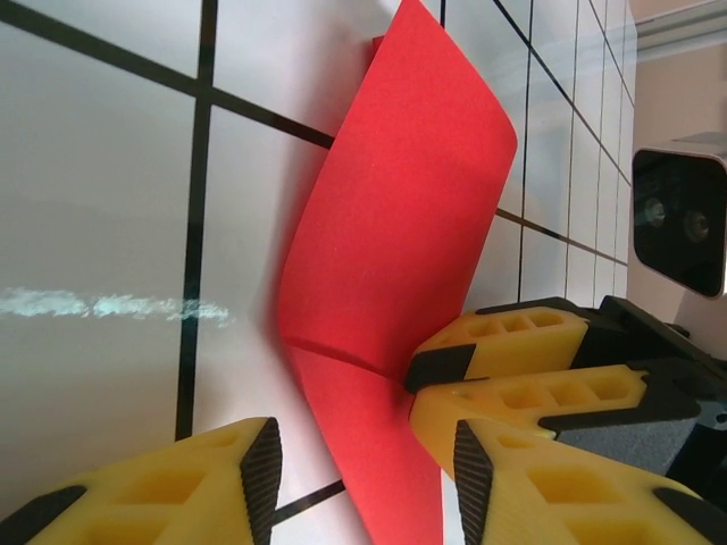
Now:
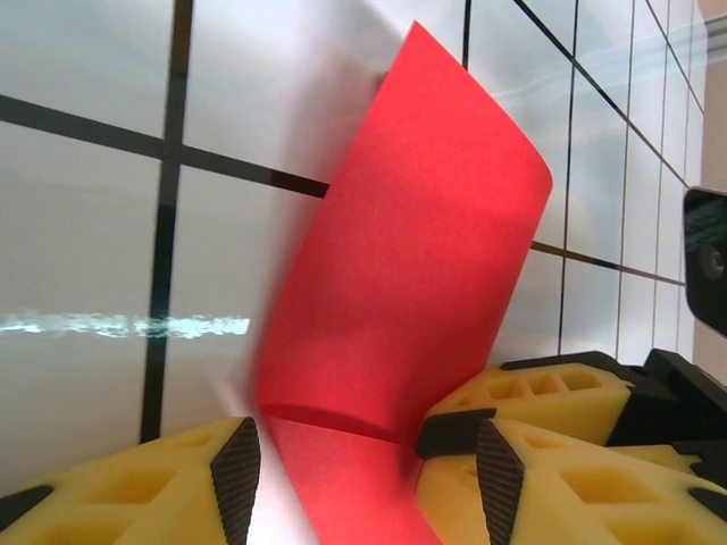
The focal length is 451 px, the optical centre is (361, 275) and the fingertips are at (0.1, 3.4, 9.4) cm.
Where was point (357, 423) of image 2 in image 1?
[359, 359]
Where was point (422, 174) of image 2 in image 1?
[411, 131]
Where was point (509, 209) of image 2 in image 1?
[483, 165]
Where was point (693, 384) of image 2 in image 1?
[641, 321]
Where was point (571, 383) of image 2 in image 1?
[538, 321]
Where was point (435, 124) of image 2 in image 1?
[423, 89]
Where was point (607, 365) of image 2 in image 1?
[567, 307]
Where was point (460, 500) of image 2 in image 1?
[453, 420]
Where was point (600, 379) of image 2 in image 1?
[562, 317]
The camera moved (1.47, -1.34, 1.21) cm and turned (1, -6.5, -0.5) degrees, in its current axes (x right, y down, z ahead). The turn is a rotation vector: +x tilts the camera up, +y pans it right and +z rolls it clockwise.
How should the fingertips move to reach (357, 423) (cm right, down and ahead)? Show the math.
Match in image 1: (359, 359)
Lens distortion: small
With the camera's turn undone = (359, 359) rotated by (-1, 6.5, 0.5) degrees = (410, 368)
Shift in y = 368 − 423 = -55 px
Pixels from centre = 368 − 275 = 93 px
Depth = (focal length × move down − pixels from centre × move ahead) / shift = (451 × (-1.34) − 93 × 1.21) / (-55) = (-604.34 − 112.53) / (-55) = -716.87 / (-55) = 13.0 cm
Right of the camera = (x − centre x) × depth / focal length = (357 − 361) × 13.0 / 451 = -0.1 cm
Down from the camera = (y − centre y) × depth / focal length = (423 − 275) × 13.0 / 451 = 4.3 cm
From the fingertips = (right, down, depth) − fingertips = (-0.1, 4.3, 13.0) − (0.1, 3.4, 9.4) = (-0.2, 0.9, 3.6) cm
Is that point where the fingertips would close? no
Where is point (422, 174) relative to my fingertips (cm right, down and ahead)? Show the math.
Match in image 1: (411, 131)
Lens distortion: small
With the camera's turn undone = (411, 131) rotated by (-1, 6.5, 0.5) degrees = (465, 138)
Shift in x = 465 − 422 = 43 px
Pixels from centre = 465 − 361 = 104 px
Depth = (focal length × move right − pixels from centre × move ahead) / shift = (451 × 1.47 − 104 × 1.21) / 43 = (662.97 − 125.84) / 43 = 537.13 / 43 = 12.5 cm
Right of the camera = (x − centre x) × depth / focal length = (422 − 361) × 12.5 / 451 = 1.7 cm
Down from the camera = (y − centre y) × depth / focal length = (174 − 275) × 12.5 / 451 = -2.8 cm
From the fingertips = (right, down, depth) − fingertips = (1.7, -2.8, 12.5) − (0.1, 3.4, 9.4) = (1.6, -6.2, 3.1) cm
Is that point where the fingertips would close? no
